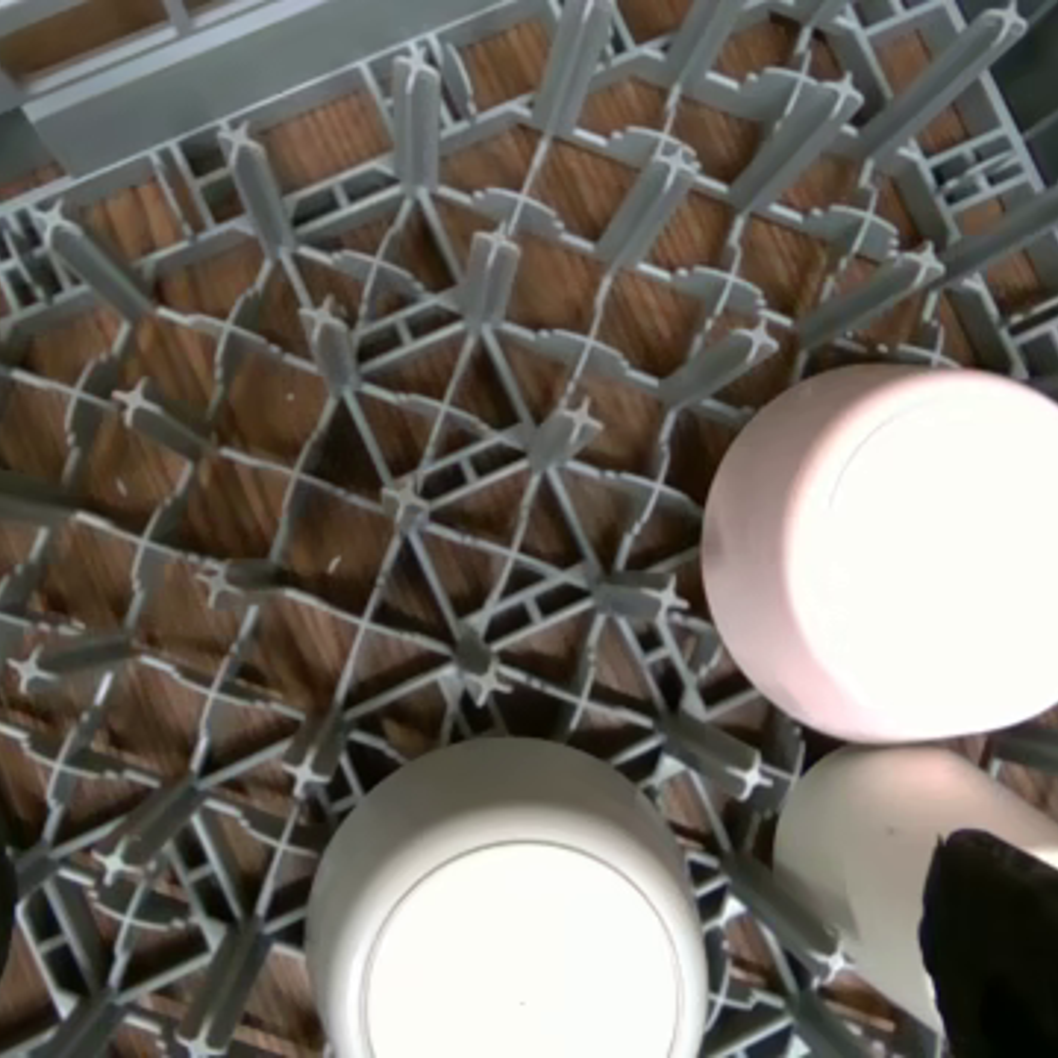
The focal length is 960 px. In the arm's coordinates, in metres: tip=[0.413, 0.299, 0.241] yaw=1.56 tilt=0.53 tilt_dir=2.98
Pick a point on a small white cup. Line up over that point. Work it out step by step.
Small white cup: at (506, 941)
Going straight down, the gripper lands at: (408, 677)
Gap right in the image ≈ 0.024 m
Gap up in the image ≈ -0.060 m
Image right, in the arm's axes = (cos(yaw), sin(yaw)) = (cos(1.56), sin(1.56)) = (0.011, 1.000)
Image up, in the arm's axes = (-sin(yaw), cos(yaw)) = (-1.000, 0.011)
Move = gap right × image right + gap up × image up = 0.024 × (0.011, 1.000) + (-0.060) × (-1.000, 0.011) = (0.060, 0.023) m
New position = tip + move = (0.413, 0.299) + (0.060, 0.023) = (0.473, 0.322) m
Distance to move = √(0.060² + 0.023²) = 0.064 m
Lined up before moving (within 0.02 m)? 0.064 ≥ 0.02, so no
